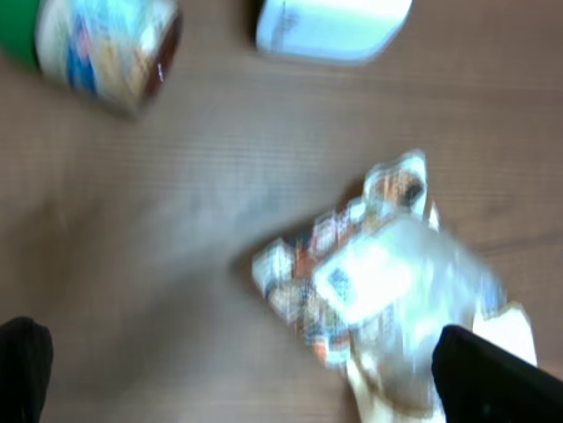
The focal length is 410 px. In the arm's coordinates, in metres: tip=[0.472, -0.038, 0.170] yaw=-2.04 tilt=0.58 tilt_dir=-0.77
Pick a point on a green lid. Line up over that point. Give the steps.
Green lid: at (8, 24)
Spot straight below the gripper: (186, 276)
Offset right in the image ≈ -0.099 m
Offset up in the image ≈ 0.135 m
Image right, in the arm's axes = (cos(yaw), sin(yaw)) = (cos(-2.04), sin(-2.04)) = (-0.452, -0.892)
Image up, in the arm's axes = (-sin(yaw), cos(yaw)) = (0.892, -0.452)
Move = offset right · image right + offset up · image up = -0.099 · (-0.452, -0.892) + 0.135 · (0.892, -0.452) = (0.165, 0.027) m
Goal = tip + move = (0.472, -0.038) + (0.165, 0.027) = (0.637, -0.011) m
Length of the move = √(0.165² + 0.027²) = 0.167 m
Lined up before moving (within 0.02 m)? 0.167 ≥ 0.02, so no
